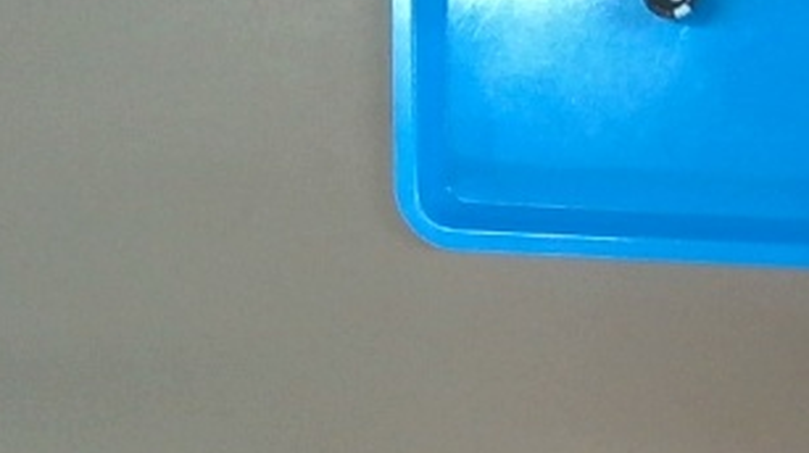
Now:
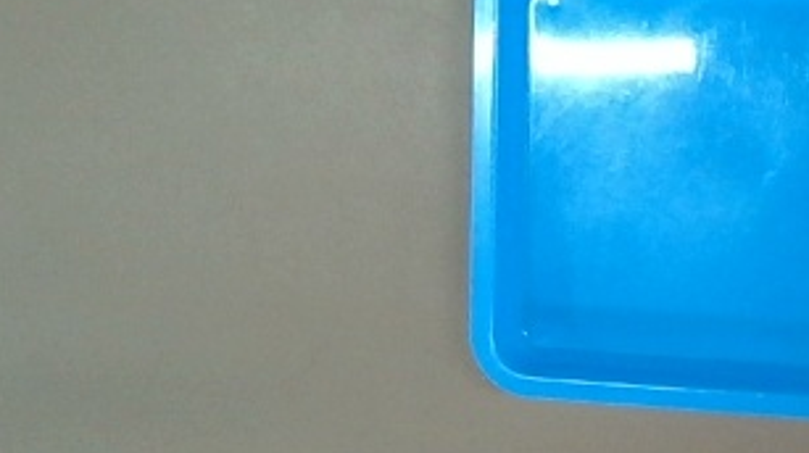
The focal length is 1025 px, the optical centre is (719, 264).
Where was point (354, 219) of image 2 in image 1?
[274, 79]
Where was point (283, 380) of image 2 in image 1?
[208, 243]
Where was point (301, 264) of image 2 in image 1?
[222, 126]
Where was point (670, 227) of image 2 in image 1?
[590, 82]
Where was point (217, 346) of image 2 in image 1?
[139, 210]
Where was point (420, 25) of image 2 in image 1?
out of view
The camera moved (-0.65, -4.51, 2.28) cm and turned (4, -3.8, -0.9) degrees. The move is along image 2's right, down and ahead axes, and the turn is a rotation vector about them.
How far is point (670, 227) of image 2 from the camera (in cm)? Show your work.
In image 1: (590, 82)
Lens distortion: small
With the camera's turn undone = (590, 82) rotated by (-4, 3.8, 0.9) degrees = (662, 154)
Shift in y = 154 − 227 = -73 px
Pixels from centre = 154 − 264 = -110 px
Depth = (focal length × move down − pixels from centre × move ahead) / shift = (1025 × (-4.51) − (-110) × 2.28) / (-73) = (-4622.75 − (-250.8)) / (-73) = -4371.95 / (-73) = 59.9 cm
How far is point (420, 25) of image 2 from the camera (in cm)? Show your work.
In image 1: out of view, so can't triangulate
Depth by eye ≈ 59.2 cm
